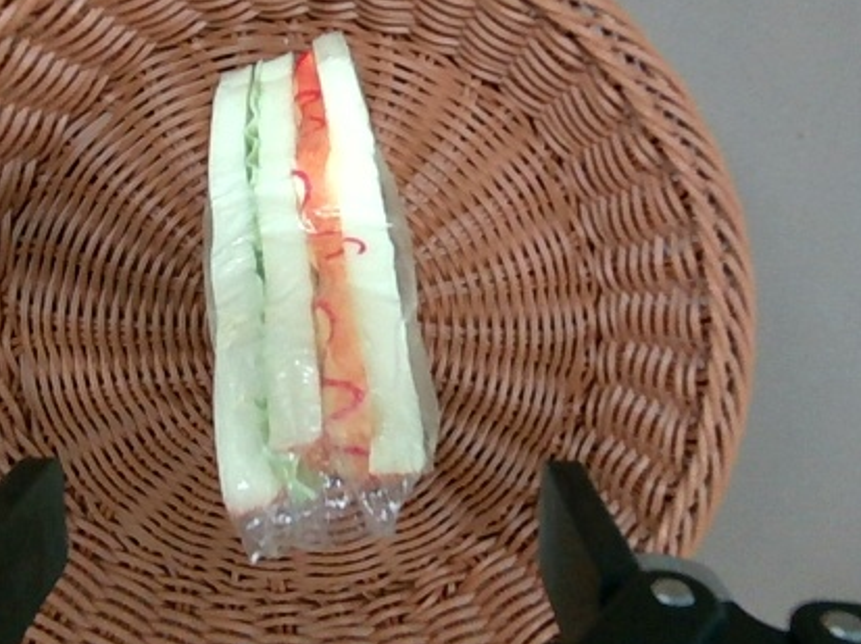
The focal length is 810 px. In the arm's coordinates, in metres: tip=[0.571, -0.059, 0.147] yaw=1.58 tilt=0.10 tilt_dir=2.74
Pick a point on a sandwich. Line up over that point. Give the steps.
Sandwich: pixel (317, 296)
Spot straight below the gripper: (311, 440)
Error right in the image ≈ 0.001 m
Error up in the image ≈ 0.029 m
Image right, in the arm's axes = (cos(yaw), sin(yaw)) = (cos(1.58), sin(1.58)) = (-0.009, 1.000)
Image up, in the arm's axes = (-sin(yaw), cos(yaw)) = (-1.000, -0.009)
Move = error right × image right + error up × image up = 0.001 × (-0.009, 1.000) + 0.029 × (-1.000, -0.009) = (-0.029, 0.001) m
Goal = tip + move = (0.571, -0.059) + (-0.029, 0.001) = (0.542, -0.058) m
Distance to move = √((-0.029)² + 0.001²) = 0.029 m
Lined up before moving (within 0.02 m)? 0.029 ≥ 0.02, so no
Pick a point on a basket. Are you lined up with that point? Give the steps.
Basket: pixel (11, 244)
Spot straight below the gripper: (311, 440)
Error right in the image ≈ -0.111 m
Error up in the image ≈ 0.033 m
Image right, in the arm's axes = (cos(yaw), sin(yaw)) = (cos(1.58), sin(1.58)) = (-0.009, 1.000)
Image up, in the arm's axes = (-sin(yaw), cos(yaw)) = (-1.000, -0.009)
Move = error right × image right + error up × image up = -0.111 × (-0.009, 1.000) + 0.033 × (-1.000, -0.009) = (-0.032, -0.111) m
Goal = tip + move = (0.571, -0.059) + (-0.032, -0.111) = (0.539, -0.170) m
Distance to move = √((-0.032)² + (-0.111)²) = 0.116 m
Lined up (within 0.02 m)? 0.116 ≥ 0.02, so no
